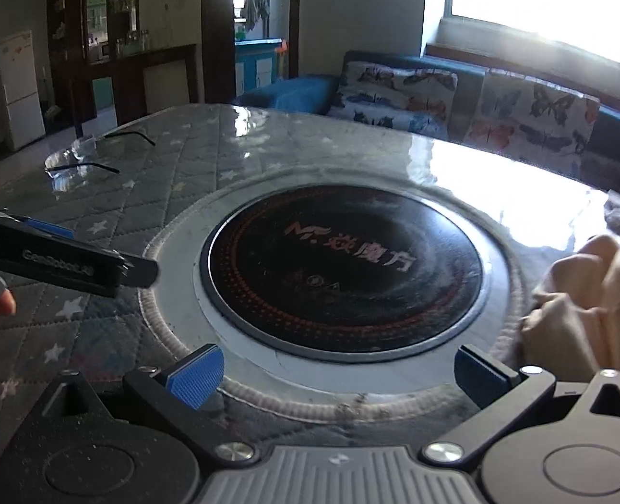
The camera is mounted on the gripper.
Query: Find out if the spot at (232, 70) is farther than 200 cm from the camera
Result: yes
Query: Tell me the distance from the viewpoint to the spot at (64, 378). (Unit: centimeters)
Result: 7.1 cm
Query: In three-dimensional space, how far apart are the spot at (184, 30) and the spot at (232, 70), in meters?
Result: 0.542 m
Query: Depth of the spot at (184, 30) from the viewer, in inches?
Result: 89.9 in
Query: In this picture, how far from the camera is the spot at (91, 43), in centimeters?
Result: 306.0 cm
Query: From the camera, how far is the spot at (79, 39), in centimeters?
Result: 293.4 cm
